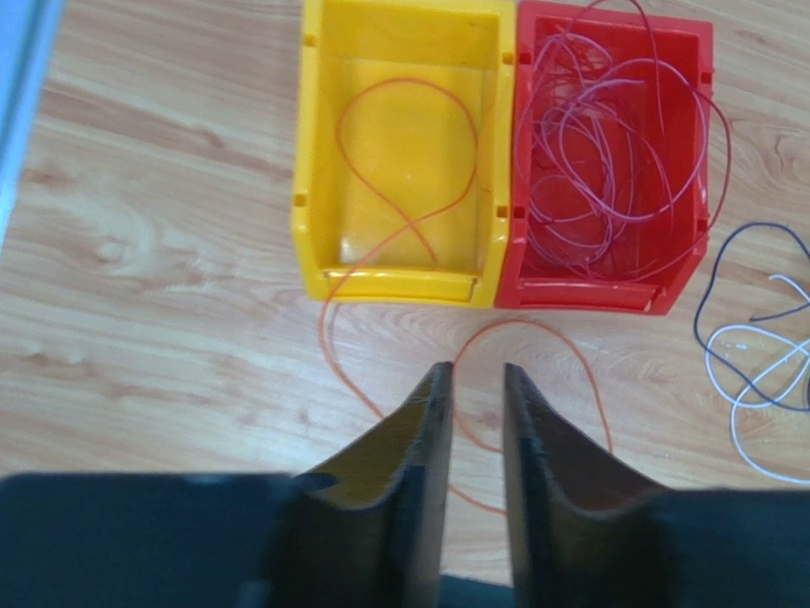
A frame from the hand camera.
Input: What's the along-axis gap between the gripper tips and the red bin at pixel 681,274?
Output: That'd be 15.6 centimeters.
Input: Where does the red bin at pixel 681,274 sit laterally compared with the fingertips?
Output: Close to 12.5 centimeters right.
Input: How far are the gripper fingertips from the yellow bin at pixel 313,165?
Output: That's about 20.5 centimeters.
